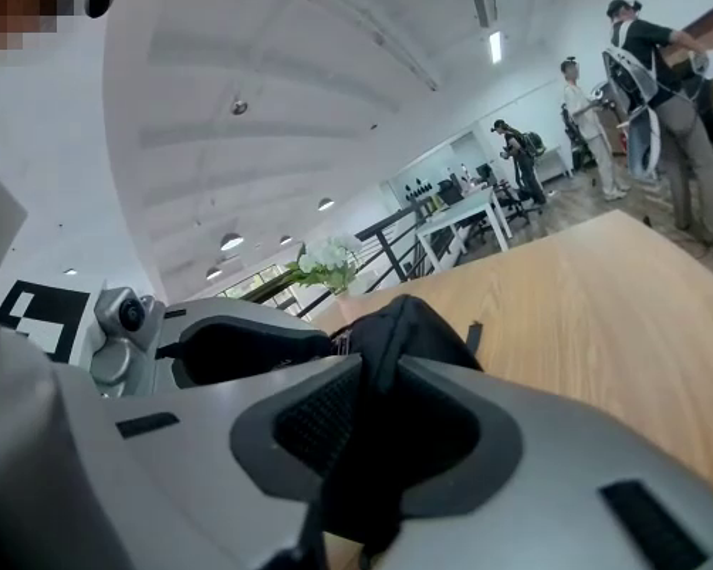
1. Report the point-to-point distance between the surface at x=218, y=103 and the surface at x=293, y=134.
1.84 m
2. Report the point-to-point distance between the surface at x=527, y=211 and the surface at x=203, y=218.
6.52 m
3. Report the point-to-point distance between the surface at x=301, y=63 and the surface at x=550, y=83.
4.88 m
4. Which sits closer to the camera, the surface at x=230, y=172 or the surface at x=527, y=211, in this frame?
the surface at x=527, y=211
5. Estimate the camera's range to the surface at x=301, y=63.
2.06 m
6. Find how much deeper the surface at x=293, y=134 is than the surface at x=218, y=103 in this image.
1.60 m
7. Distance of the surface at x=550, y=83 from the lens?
2.11 m
